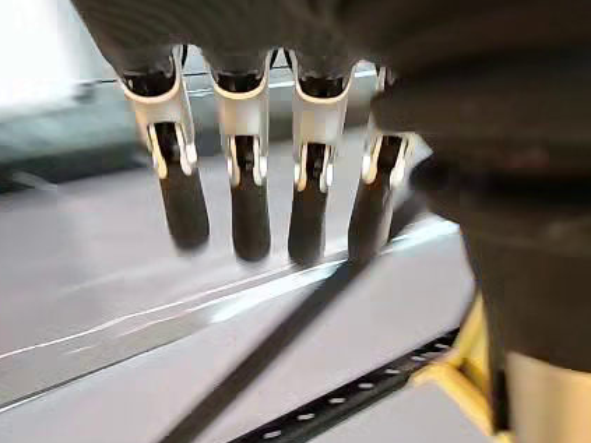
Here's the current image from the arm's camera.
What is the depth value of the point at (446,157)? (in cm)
6.2 centimetres

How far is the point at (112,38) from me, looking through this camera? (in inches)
3.1 inches

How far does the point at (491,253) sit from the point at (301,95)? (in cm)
8.0 centimetres

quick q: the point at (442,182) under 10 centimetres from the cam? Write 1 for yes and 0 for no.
1

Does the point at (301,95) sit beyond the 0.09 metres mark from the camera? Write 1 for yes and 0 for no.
1

